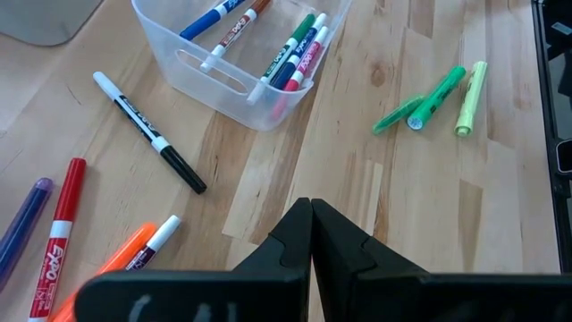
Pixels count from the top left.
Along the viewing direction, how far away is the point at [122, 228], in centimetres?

I'd estimate 21.5 cm.

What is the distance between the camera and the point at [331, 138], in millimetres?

291 mm from the camera.

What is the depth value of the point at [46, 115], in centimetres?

Approximately 22.7 cm.

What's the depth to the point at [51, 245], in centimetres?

19.3 cm.

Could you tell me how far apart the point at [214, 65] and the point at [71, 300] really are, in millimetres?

The distance is about 184 mm.

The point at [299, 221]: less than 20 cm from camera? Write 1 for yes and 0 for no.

1

